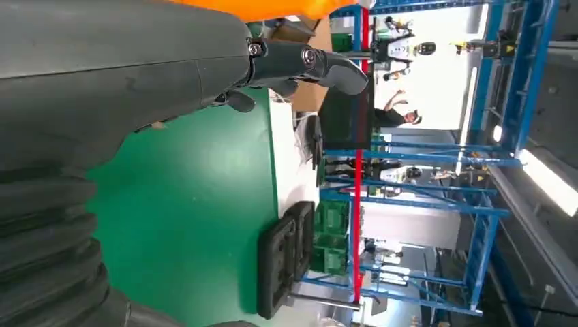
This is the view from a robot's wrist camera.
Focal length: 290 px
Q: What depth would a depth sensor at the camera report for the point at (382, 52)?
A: 3.21 m
